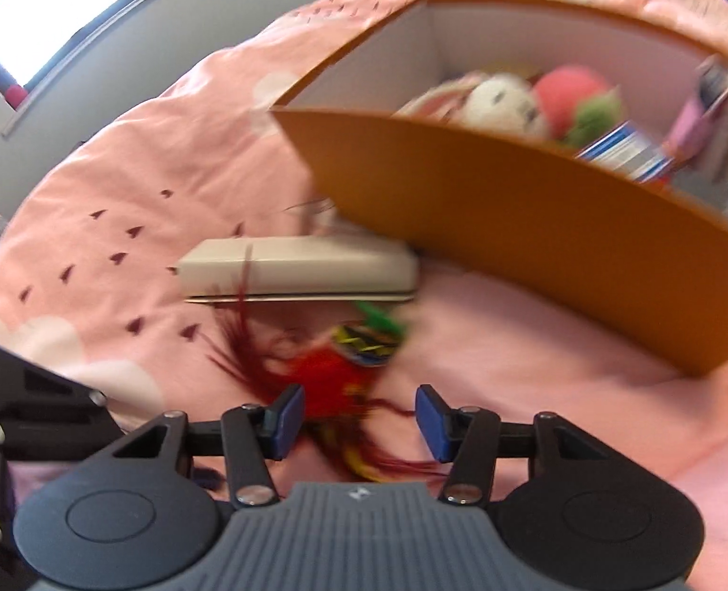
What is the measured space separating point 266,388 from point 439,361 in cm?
9.9

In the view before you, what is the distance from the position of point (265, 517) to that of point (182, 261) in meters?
0.202

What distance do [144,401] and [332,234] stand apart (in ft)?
0.597

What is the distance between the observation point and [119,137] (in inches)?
10.10

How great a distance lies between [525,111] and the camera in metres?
0.165

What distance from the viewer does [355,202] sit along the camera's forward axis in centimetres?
23.6

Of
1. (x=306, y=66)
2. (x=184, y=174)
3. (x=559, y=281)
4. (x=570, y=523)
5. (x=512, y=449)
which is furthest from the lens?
(x=306, y=66)

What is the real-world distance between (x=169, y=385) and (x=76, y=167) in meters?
0.248

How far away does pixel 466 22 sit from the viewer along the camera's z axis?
0.246m

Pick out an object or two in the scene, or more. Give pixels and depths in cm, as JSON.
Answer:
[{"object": "dense red tuft", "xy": [332, 373], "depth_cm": 20.8}]

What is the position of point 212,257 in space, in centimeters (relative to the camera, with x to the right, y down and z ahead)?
(-10.0, -2.6, 21.8)

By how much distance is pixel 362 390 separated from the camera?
0.677 feet

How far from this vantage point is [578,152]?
19.3 centimetres

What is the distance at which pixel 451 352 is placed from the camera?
0.648 feet

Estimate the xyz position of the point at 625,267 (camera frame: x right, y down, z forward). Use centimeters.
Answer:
(10.9, -1.3, 11.9)

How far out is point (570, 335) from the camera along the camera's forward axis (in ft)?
0.559

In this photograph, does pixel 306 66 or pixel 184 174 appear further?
pixel 306 66

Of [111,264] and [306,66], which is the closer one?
[111,264]
